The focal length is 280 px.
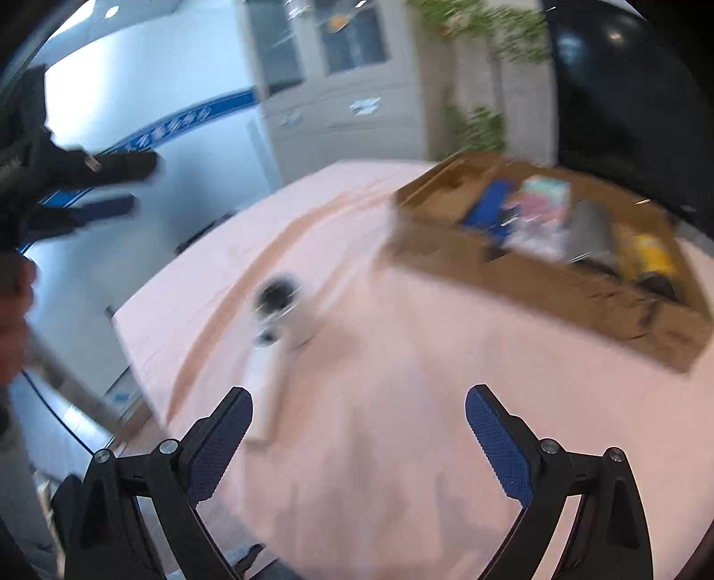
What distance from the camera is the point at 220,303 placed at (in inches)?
15.62

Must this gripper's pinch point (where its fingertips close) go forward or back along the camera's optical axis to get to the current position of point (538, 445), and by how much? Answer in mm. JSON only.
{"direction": "back", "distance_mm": 67}

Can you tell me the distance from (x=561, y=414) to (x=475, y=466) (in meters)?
0.101

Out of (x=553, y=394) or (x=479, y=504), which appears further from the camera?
(x=553, y=394)

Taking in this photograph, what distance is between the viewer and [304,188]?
748 mm

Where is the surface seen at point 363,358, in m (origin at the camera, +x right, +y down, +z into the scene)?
(0.010, 0.053, 0.286)

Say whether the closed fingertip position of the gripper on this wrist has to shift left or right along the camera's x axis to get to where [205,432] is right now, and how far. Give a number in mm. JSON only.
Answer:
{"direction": "left", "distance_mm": 49}

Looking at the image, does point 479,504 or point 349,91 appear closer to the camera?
point 479,504

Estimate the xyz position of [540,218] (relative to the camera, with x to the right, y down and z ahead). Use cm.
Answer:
(25.4, -12.0, 29.9)

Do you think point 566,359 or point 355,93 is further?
point 355,93

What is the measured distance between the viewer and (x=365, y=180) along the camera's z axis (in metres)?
0.703

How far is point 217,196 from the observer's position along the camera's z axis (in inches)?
56.38

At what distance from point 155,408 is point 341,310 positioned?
0.920 ft

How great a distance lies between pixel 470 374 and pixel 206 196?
1.671m

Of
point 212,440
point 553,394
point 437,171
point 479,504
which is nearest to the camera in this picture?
point 212,440

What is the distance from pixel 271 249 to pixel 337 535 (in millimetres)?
456

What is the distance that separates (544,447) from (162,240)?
68.65 inches

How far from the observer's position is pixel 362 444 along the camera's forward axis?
219 millimetres

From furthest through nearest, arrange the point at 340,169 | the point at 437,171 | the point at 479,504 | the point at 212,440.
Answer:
the point at 340,169
the point at 437,171
the point at 479,504
the point at 212,440

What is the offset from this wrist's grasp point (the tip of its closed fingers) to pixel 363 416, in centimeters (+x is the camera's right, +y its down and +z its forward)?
(0.7, 6.3, 10.9)

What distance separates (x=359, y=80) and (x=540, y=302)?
1059 millimetres

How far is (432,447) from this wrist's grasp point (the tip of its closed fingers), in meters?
0.130

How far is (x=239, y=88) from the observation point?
1.087m

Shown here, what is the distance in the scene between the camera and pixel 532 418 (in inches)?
7.84

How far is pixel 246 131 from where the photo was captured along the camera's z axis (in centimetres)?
130.0

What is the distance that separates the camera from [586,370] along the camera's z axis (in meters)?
0.212

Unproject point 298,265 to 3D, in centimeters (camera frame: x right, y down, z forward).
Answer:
(-9.0, -6.8, 43.6)
